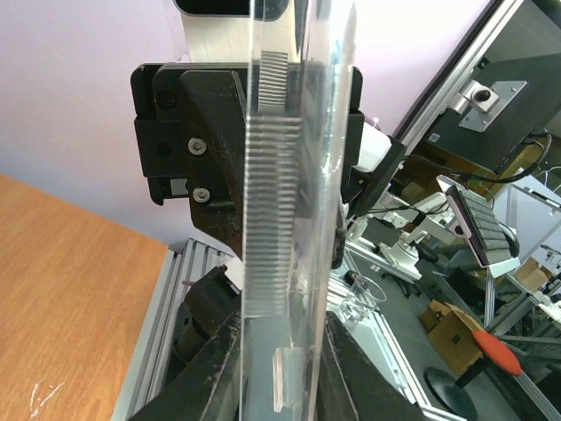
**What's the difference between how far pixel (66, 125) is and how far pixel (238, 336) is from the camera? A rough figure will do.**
552 mm

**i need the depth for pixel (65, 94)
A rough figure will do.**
612 mm

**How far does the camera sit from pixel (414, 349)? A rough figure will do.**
2802 mm

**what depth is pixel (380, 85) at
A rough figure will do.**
684 mm

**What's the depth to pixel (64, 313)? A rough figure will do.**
465 mm

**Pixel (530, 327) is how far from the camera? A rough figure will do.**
3378 mm

